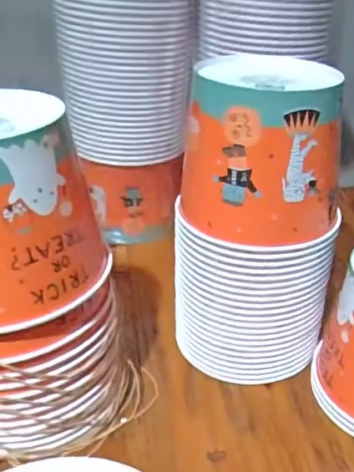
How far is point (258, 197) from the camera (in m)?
0.435
